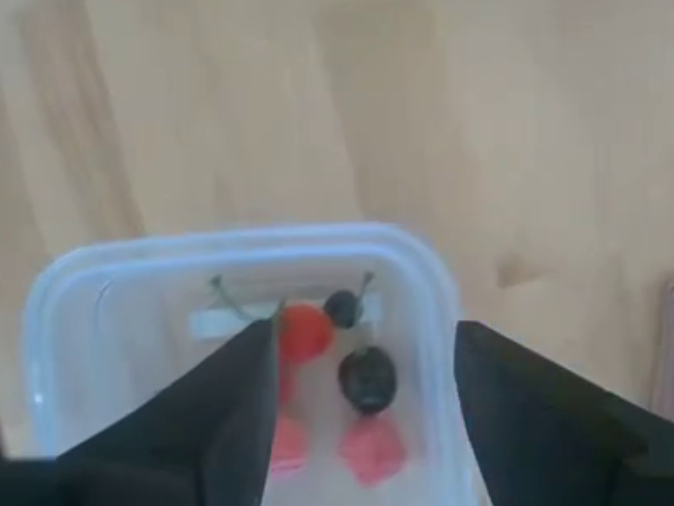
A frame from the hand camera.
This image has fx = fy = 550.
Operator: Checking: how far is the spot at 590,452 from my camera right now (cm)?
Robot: 6.2 cm from the camera.
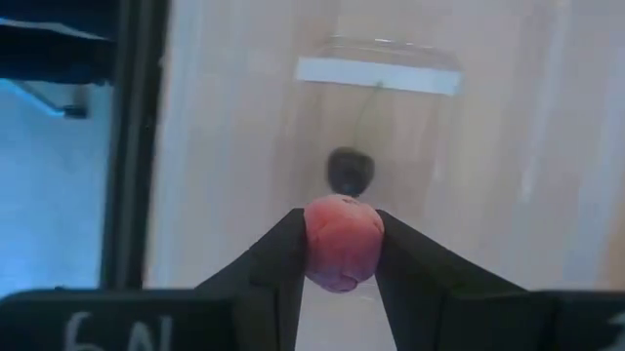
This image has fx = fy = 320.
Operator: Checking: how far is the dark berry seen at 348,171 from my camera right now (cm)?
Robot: 16.7 cm from the camera.
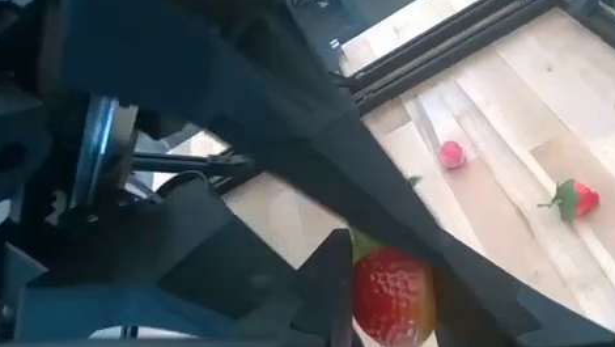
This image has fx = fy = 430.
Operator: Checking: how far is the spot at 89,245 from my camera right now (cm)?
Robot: 11.6 cm from the camera.
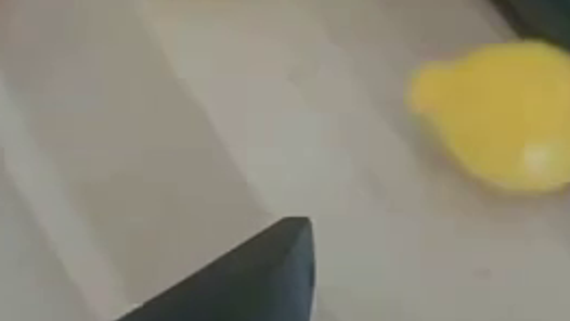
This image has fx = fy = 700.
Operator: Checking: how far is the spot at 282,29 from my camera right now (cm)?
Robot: 23.8 cm from the camera.
